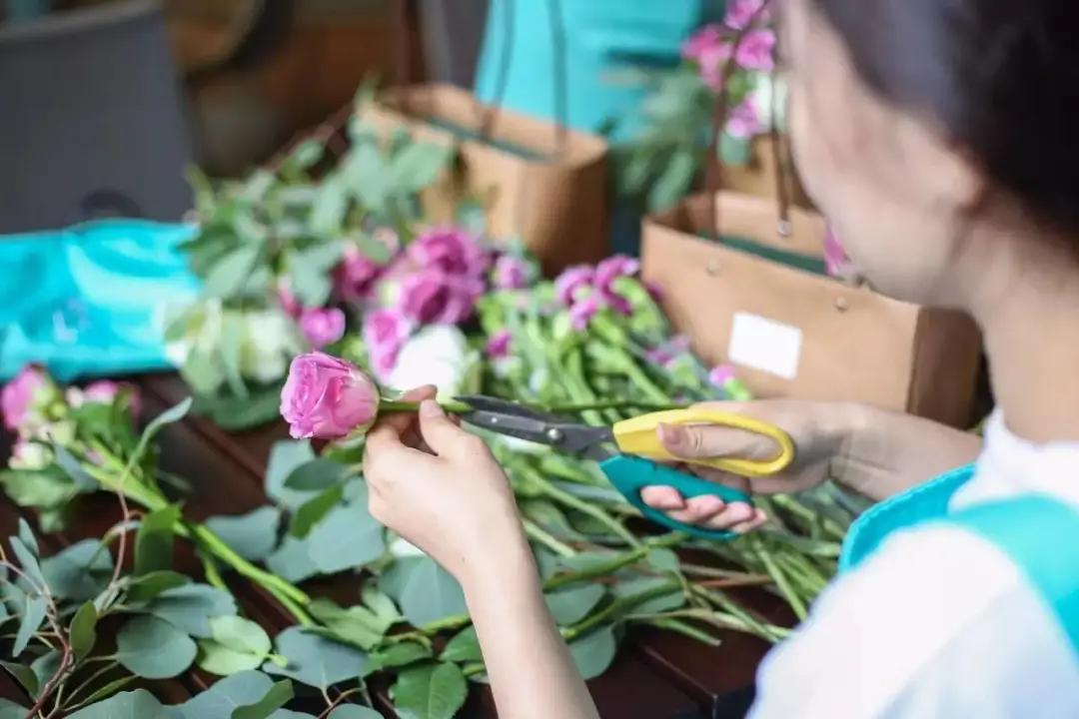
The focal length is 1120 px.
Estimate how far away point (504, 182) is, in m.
1.185
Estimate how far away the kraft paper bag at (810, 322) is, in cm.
91.3
